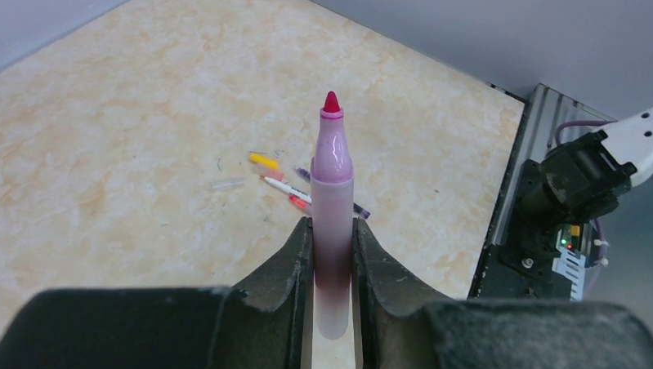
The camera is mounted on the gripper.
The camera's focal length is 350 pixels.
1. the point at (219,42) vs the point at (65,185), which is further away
point at (219,42)
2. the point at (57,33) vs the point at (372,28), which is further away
point at (372,28)
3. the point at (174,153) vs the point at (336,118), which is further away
point at (174,153)
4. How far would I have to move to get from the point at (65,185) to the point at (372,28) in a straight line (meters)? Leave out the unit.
0.590
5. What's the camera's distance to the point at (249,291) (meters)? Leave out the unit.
0.075
